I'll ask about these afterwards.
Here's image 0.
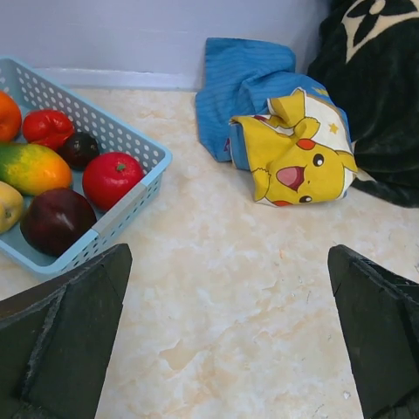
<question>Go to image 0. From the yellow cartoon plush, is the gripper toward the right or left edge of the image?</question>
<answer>Left</answer>
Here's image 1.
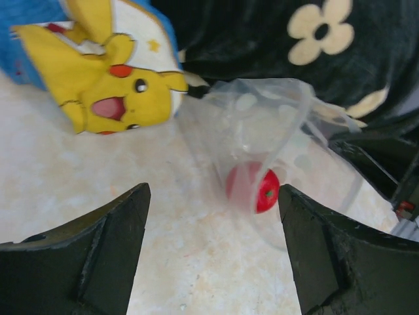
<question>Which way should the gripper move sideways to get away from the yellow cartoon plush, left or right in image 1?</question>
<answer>Right</answer>
